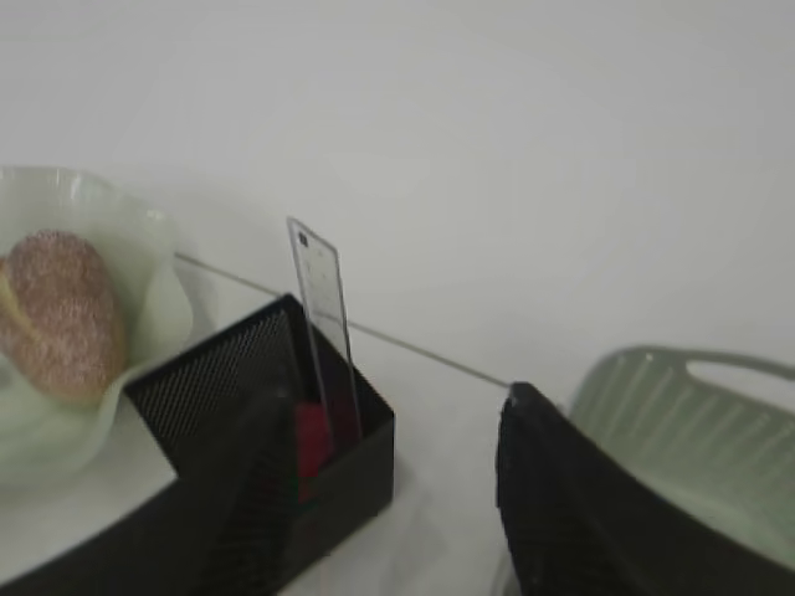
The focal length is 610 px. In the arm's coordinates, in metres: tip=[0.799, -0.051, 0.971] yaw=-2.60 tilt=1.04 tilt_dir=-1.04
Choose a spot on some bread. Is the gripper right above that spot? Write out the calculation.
Bread: pixel (62, 325)
Where the gripper would land: (381, 576)
Offset right in the image ≈ -0.155 m
Offset up in the image ≈ 0.106 m
Image right, in the arm's axes = (cos(yaw), sin(yaw)) = (cos(-2.60), sin(-2.60)) = (-0.857, -0.516)
Image up, in the arm's axes = (-sin(yaw), cos(yaw)) = (0.516, -0.857)
Move = offset right * image right + offset up * image up = -0.155 * (-0.857, -0.516) + 0.106 * (0.516, -0.857) = (0.188, -0.011) m
Goal = tip + move = (0.799, -0.051) + (0.188, -0.011) = (0.987, -0.062) m
Length of the move = sqrt(0.188^2 + (-0.011)^2) = 0.188 m
Lined up (within 0.02 m)? 0.188 >= 0.02, so no
